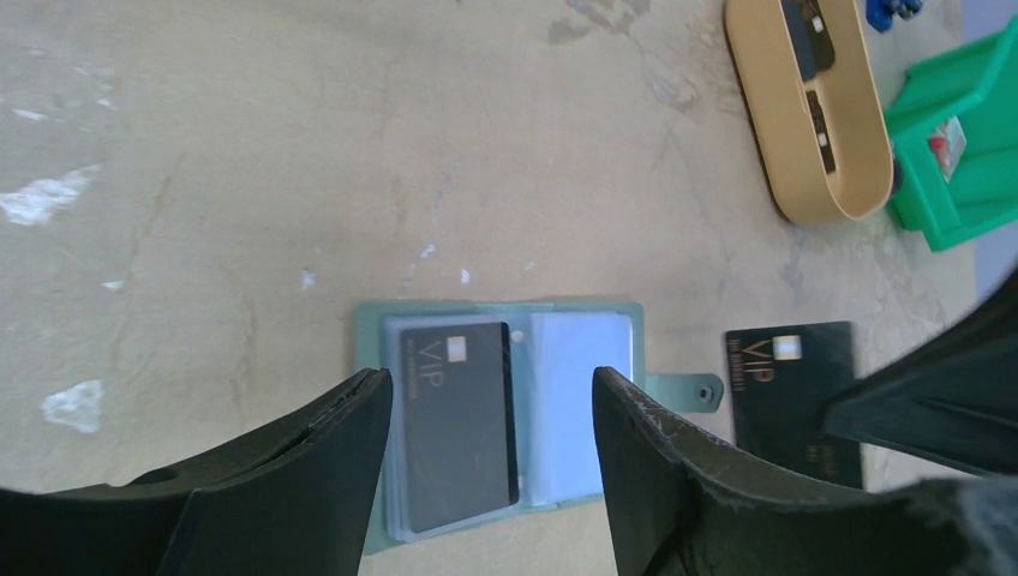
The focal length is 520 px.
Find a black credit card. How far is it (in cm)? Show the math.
Pixel: (457, 375)
Edges: (452, 326), (464, 519)
Span in pixels = sqrt((464 - 452)^2 + (519 - 326)^2) = 193 px
Real span ≈ 8.4 cm
Depth = focal length * real span / span in pixels = 520 * 8.4 / 193 = 22.6 cm
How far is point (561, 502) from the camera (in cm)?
25.7
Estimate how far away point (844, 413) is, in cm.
21.9
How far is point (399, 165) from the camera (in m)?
0.233
